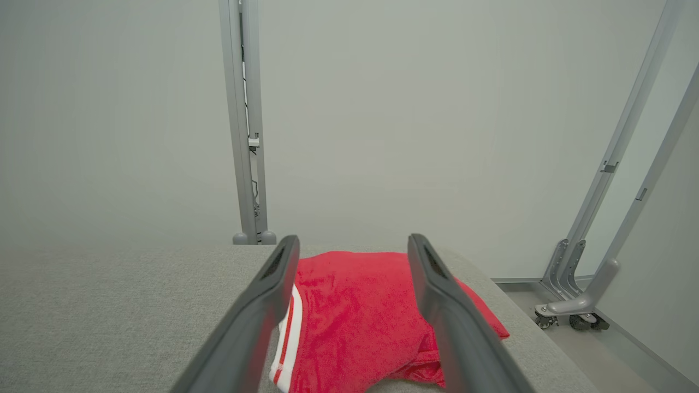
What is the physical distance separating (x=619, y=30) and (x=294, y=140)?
2.887 feet

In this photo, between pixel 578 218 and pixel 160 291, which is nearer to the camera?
pixel 160 291

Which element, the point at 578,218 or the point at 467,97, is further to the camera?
the point at 578,218

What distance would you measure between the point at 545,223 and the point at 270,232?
864 millimetres

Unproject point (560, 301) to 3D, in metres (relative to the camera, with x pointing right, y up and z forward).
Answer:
(0.662, -0.262, 0.821)

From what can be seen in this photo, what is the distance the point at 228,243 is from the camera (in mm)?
743

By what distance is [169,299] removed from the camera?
12.04 inches

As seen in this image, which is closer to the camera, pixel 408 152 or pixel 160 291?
pixel 160 291

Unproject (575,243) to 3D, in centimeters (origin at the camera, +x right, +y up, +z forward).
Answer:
(75.7, -8.7, 87.4)

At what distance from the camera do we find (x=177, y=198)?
2.222ft

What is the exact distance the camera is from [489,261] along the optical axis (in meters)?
0.90

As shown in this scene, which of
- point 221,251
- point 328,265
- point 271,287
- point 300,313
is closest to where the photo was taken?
point 271,287

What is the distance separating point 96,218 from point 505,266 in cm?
121.5

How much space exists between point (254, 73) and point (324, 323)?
0.58 metres

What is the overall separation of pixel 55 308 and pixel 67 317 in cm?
2.8

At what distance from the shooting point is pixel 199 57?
0.57 metres

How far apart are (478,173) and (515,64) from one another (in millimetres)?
282

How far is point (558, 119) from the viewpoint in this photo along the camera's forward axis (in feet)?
2.38

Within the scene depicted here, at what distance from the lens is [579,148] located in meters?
0.77

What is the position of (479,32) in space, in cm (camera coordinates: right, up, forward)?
(30.9, 43.6, 62.2)

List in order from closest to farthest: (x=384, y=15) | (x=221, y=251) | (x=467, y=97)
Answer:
(x=221, y=251), (x=384, y=15), (x=467, y=97)

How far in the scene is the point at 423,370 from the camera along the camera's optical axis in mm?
237

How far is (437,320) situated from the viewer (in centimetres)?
8.0
